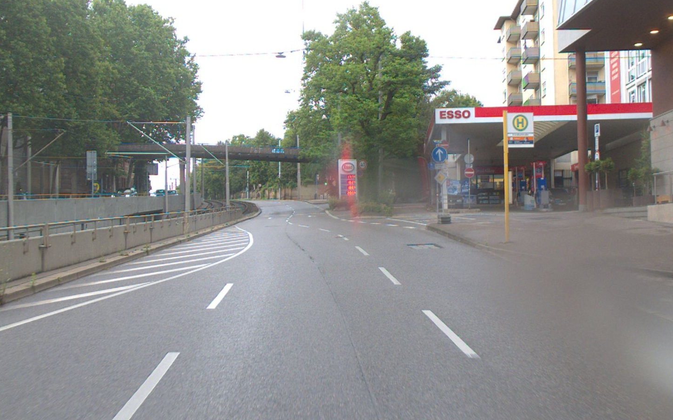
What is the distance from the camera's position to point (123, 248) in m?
18.9

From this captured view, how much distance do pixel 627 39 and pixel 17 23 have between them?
41.8 meters

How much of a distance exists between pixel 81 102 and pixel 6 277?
57.9 meters

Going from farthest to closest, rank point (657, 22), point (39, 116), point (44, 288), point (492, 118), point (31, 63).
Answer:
1. point (39, 116)
2. point (31, 63)
3. point (492, 118)
4. point (657, 22)
5. point (44, 288)

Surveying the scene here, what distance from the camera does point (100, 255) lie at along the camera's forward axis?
1789 cm

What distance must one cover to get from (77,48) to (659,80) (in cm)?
4688

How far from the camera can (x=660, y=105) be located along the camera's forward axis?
31.0 meters

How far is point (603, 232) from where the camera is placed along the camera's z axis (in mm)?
20359

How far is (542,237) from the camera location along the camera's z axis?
66.7 feet

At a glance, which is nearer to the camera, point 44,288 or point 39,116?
point 44,288

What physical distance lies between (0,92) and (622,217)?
1720 inches

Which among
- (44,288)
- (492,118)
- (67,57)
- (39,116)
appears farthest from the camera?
(67,57)

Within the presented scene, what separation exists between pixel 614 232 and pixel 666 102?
12668mm

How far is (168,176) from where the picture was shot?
7089cm

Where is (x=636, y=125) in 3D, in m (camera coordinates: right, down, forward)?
(21.17, -5.69, 53.08)

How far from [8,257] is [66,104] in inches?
2056

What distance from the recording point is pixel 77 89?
62.0 meters

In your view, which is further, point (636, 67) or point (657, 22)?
point (636, 67)

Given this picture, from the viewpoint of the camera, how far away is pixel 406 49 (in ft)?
155

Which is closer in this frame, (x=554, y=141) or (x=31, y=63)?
(x=31, y=63)

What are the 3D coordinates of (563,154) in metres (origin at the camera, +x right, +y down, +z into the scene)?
(22.80, -5.33, 75.58)

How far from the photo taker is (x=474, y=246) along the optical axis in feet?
67.0

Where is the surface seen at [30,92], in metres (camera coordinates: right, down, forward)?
(-21.61, -7.89, 52.64)
